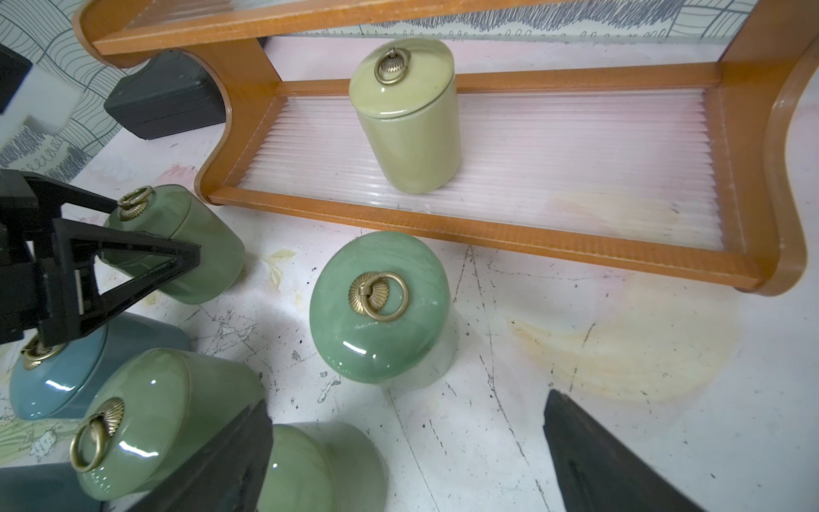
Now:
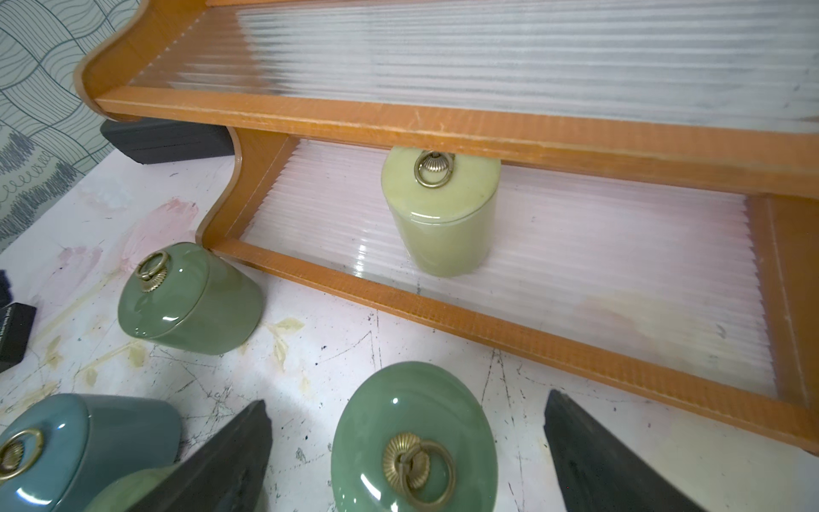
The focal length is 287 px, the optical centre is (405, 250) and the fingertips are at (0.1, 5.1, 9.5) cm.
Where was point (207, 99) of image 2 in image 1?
[187, 23]
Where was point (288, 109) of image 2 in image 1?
[255, 14]
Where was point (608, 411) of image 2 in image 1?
[570, 288]
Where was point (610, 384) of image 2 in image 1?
[566, 257]
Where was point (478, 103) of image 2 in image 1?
out of view
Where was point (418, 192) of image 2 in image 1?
[380, 92]
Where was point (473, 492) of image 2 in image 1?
[424, 309]
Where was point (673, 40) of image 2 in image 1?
out of view
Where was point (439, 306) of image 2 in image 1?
[414, 216]
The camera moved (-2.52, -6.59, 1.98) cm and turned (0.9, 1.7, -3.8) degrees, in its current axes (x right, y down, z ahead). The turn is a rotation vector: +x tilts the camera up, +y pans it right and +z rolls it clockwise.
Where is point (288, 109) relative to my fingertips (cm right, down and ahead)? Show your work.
Match in image 1: (255, 14)
Lens distortion: small, but non-square pixels can throw off triangulation
Estimated depth ~ 15.2 cm
Right of the camera ~ -6.2 cm
Down from the camera ~ -7.0 cm
From the fingertips = (right, down, depth) - fingertips = (-6.2, -7.0, 15.2) - (0.1, 5.1, 9.5) = (-6.3, -12.1, 5.7) cm
If I closed now, would that point be between the fingertips? no
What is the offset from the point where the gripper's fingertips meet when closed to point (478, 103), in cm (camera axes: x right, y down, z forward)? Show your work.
Match in image 1: out of view, so can't triangulate
Estimated depth ~ 13.0 cm
Right of the camera ~ 3.3 cm
Down from the camera ~ -6.2 cm
From the fingertips = (right, down, depth) - fingertips = (3.3, -6.2, 13.0) - (0.1, 5.1, 9.5) = (3.2, -11.3, 3.5) cm
If I closed now, would that point be between the fingertips? no
